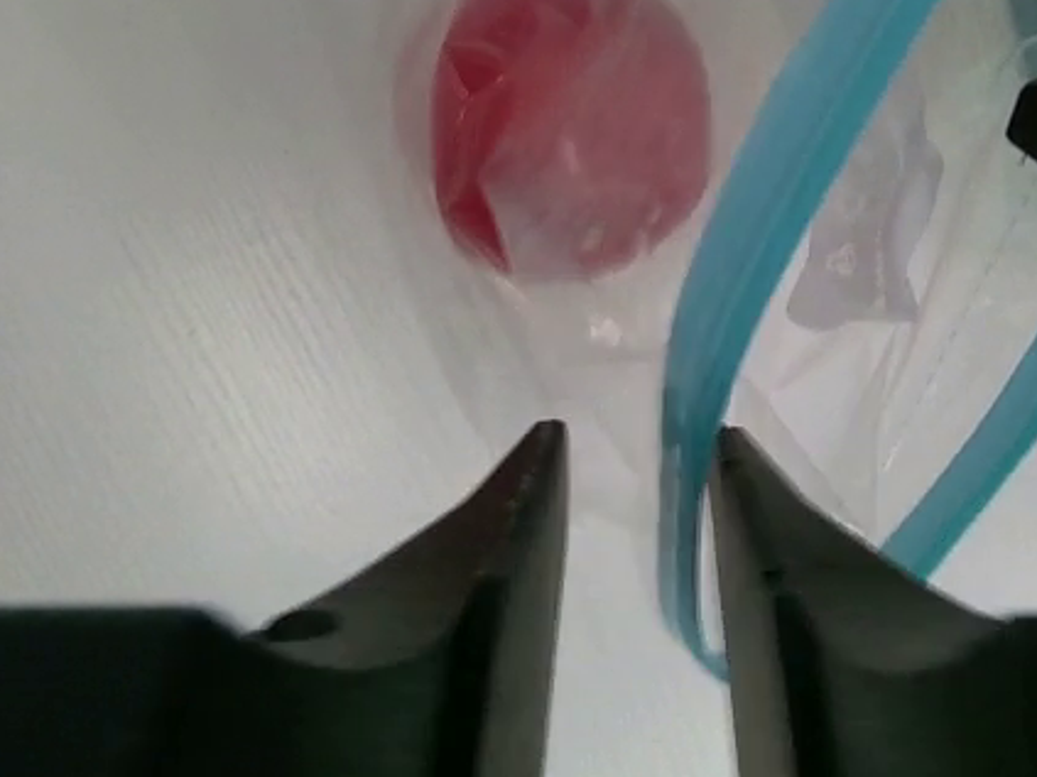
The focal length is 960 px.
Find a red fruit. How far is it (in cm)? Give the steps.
Location: (572, 109)
Edge pixels: (432, 116), (709, 116)
Apparent span = 709 - 432 = 277 px
Actual span ≈ 8.2 cm
Distance = focal length × actual span / apparent span = 960 × 8.2 / 277 = 28.4 cm
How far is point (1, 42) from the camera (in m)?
0.25
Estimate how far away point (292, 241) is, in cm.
27.4
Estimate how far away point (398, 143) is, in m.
0.27
